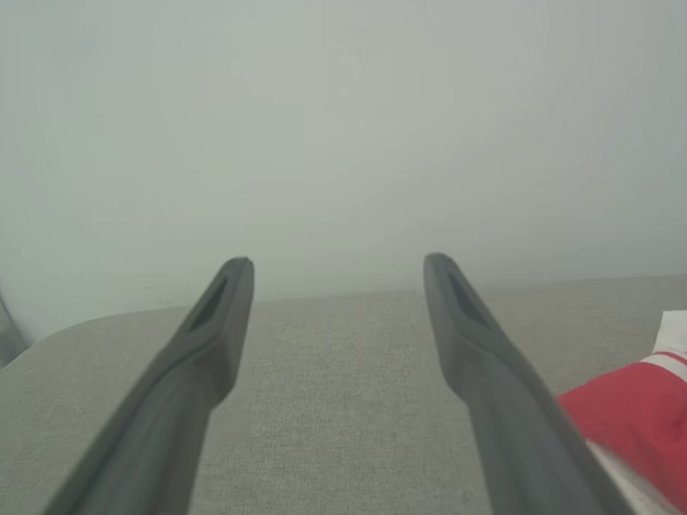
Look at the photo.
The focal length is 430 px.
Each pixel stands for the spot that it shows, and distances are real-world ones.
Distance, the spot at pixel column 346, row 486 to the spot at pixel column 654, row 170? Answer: They're about 0.593 m apart.
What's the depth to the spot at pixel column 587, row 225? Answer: Looks like 0.612 m.
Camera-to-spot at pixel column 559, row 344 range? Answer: Around 0.360 m.
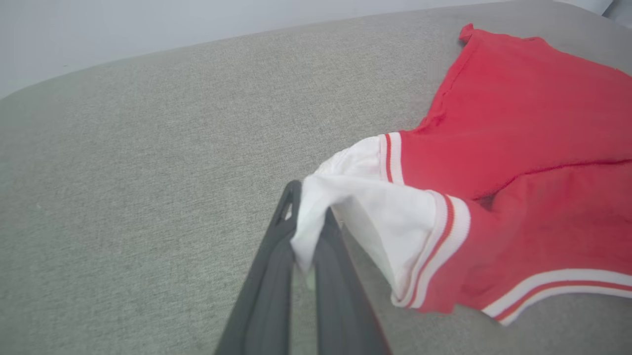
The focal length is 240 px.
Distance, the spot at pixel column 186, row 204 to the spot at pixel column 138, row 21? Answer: They're about 0.489 m apart.
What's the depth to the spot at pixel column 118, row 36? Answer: Looks like 0.462 m.
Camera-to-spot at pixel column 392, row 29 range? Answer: Around 0.349 m.
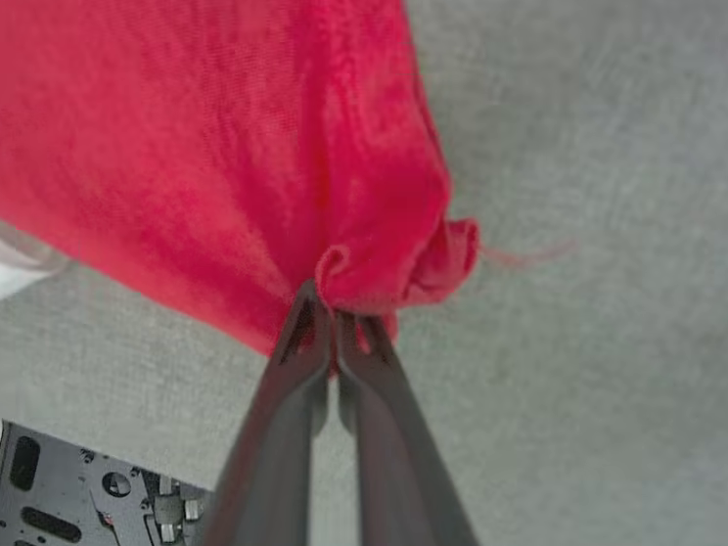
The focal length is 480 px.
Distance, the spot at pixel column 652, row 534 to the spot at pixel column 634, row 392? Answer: They're about 0.055 m apart.
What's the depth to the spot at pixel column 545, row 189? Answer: Looks like 0.123 m.
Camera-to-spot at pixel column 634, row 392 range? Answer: Around 0.140 m.
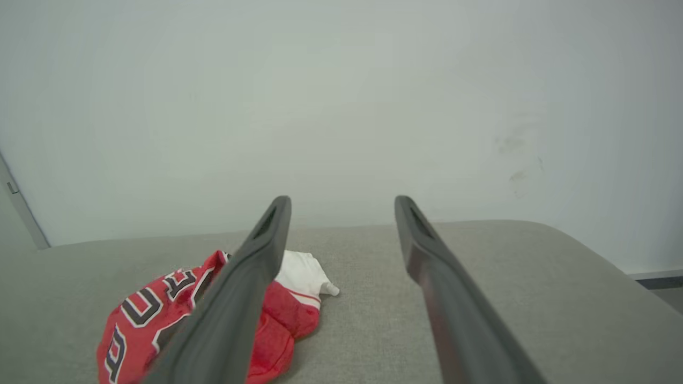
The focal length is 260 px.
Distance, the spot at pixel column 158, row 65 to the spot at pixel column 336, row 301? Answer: They're about 0.665 m apart.
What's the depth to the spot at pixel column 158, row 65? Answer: Looks like 0.593 m.
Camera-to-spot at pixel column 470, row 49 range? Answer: Around 0.533 m.
